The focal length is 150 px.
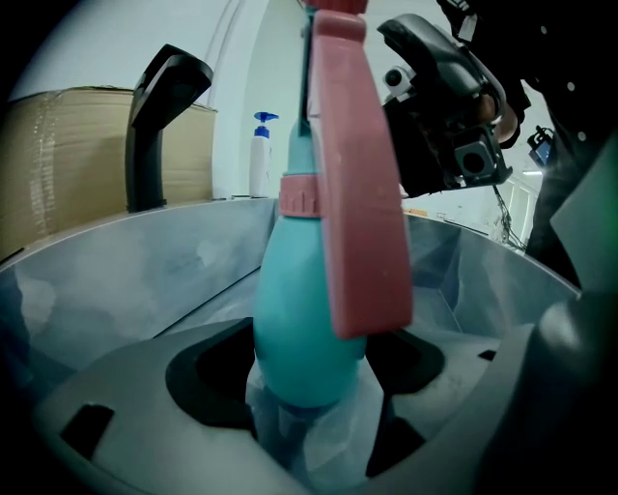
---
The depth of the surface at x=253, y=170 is 25.6 cm.
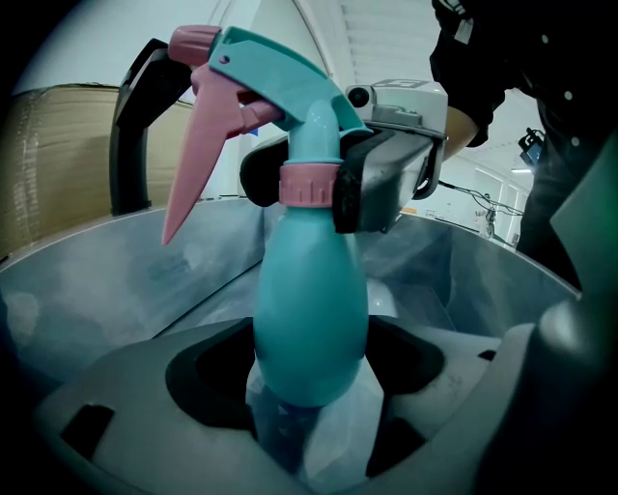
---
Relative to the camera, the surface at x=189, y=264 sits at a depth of 15.7 cm.
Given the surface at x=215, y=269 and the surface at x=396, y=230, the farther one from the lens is the surface at x=396, y=230.
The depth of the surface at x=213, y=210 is 18.0 cm.
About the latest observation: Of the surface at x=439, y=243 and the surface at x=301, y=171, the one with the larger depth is the surface at x=439, y=243.
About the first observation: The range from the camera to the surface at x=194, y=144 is 21.7 cm.
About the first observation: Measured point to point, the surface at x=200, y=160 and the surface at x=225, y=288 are 27.2 cm apart.
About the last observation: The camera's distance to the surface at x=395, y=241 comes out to 24.1 cm.
